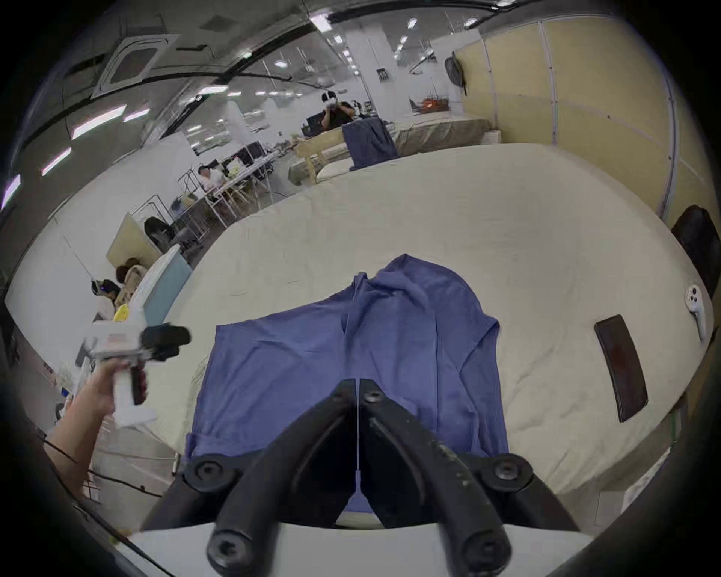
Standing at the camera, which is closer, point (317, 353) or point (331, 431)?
point (331, 431)

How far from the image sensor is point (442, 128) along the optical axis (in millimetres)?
1443

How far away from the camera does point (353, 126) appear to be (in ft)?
2.932

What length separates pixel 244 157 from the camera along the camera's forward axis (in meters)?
5.107

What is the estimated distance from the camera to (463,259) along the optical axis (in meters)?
0.370

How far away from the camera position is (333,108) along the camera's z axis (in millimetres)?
2244

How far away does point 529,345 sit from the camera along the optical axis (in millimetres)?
231

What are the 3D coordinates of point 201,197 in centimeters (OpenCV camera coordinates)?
(-263.6, -151.8, 267.0)

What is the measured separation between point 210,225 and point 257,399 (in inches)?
205.01

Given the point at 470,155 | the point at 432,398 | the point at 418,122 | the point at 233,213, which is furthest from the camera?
the point at 233,213

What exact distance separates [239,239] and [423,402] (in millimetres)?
992

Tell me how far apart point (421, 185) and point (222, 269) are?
79.5cm

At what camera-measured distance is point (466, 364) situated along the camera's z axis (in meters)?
0.246

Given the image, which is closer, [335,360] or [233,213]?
[335,360]

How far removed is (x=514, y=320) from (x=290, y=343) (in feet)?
1.233

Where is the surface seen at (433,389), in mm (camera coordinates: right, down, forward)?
(91, 125, 239)

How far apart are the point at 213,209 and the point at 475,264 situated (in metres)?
3.980

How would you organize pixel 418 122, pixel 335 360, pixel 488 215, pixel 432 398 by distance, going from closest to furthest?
pixel 432 398
pixel 335 360
pixel 488 215
pixel 418 122

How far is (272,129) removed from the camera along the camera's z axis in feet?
20.135

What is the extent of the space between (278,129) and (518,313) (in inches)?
357.12

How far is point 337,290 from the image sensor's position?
43.1 cm

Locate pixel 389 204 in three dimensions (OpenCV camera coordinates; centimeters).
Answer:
(8.4, -25.3, 59.9)
